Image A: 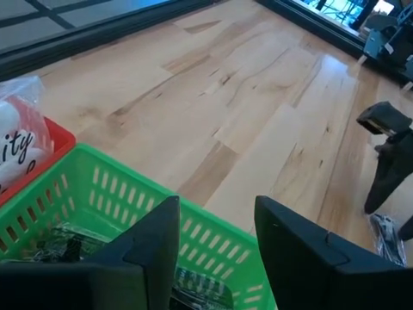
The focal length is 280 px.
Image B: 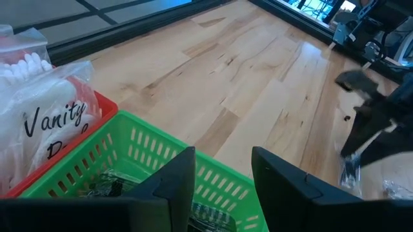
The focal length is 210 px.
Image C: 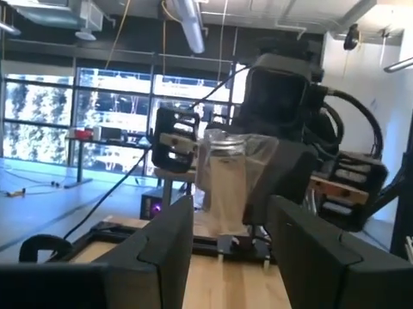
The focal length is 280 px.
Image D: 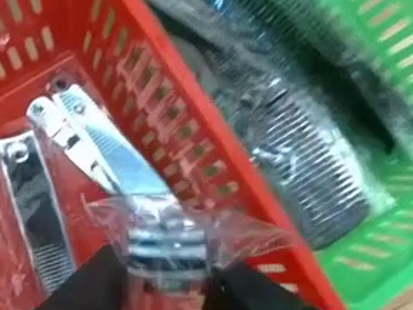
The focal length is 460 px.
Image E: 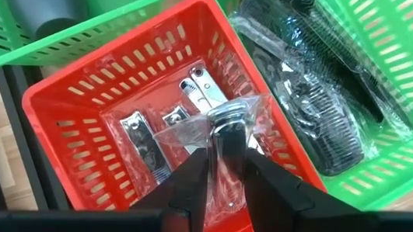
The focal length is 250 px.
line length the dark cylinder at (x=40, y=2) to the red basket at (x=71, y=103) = 2.4 inches.
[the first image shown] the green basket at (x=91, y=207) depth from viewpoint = 8.0 inches.
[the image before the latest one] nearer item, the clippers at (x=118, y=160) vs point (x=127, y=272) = Point (x=127, y=272).
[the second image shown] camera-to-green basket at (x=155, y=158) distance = 7.7 inches.
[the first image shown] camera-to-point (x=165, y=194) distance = 6.9 inches.
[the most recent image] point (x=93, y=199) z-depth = 5.4 inches.
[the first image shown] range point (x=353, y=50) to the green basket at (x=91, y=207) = 25.1 inches.
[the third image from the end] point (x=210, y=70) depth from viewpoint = 173.3 inches.
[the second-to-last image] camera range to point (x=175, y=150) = 6.1 inches.
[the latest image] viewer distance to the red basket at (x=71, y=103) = 6.1 inches.
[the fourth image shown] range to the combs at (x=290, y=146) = 7.2 inches.
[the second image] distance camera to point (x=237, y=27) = 19.6 inches.
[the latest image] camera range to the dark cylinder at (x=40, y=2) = 5.7 inches.
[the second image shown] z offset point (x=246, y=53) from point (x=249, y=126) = 5.2 inches.
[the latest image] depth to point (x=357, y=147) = 6.5 inches.
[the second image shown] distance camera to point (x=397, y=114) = 10.5 inches.
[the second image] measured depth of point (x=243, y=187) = 7.0 inches.
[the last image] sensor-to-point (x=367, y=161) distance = 6.2 inches.
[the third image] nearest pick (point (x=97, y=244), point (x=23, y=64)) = Point (x=97, y=244).
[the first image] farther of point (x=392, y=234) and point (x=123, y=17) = Point (x=123, y=17).
